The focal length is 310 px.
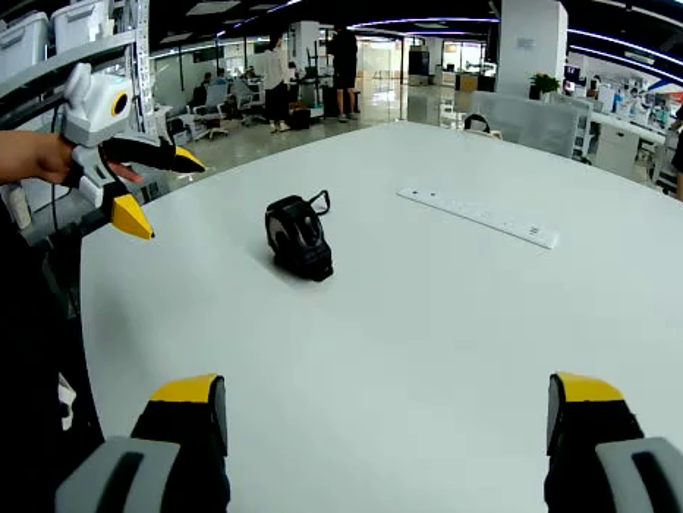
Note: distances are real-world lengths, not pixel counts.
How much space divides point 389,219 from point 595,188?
0.56m

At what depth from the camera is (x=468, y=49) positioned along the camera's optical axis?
413.6 cm

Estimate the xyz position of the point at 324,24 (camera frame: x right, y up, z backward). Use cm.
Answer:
(-52.4, 457.7, -491.9)

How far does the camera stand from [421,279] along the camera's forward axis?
361 millimetres

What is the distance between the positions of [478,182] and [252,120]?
16.459 feet

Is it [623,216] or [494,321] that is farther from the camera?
[623,216]

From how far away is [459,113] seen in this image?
13.771ft

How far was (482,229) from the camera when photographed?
44.4 cm

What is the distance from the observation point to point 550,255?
37.1 centimetres

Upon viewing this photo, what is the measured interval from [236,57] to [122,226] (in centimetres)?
649.0

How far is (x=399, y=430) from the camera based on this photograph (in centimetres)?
21.4

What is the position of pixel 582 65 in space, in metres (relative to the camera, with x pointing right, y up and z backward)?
(4.401, 3.587, -3.641)

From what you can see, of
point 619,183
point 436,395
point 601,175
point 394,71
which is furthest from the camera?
point 394,71

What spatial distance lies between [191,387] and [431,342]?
0.785ft

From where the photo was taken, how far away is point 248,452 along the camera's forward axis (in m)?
0.20

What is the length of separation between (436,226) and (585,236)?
0.873 feet

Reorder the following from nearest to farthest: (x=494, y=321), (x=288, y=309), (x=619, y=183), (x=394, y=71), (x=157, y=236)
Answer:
1. (x=494, y=321)
2. (x=288, y=309)
3. (x=157, y=236)
4. (x=619, y=183)
5. (x=394, y=71)

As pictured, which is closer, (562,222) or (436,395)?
(436,395)

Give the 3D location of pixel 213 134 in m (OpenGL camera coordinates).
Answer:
(-2.061, 1.836, -4.283)

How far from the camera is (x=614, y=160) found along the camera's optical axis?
1938 millimetres

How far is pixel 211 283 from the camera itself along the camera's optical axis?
0.38m

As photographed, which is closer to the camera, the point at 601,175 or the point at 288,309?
the point at 288,309

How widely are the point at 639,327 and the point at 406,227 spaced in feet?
1.20
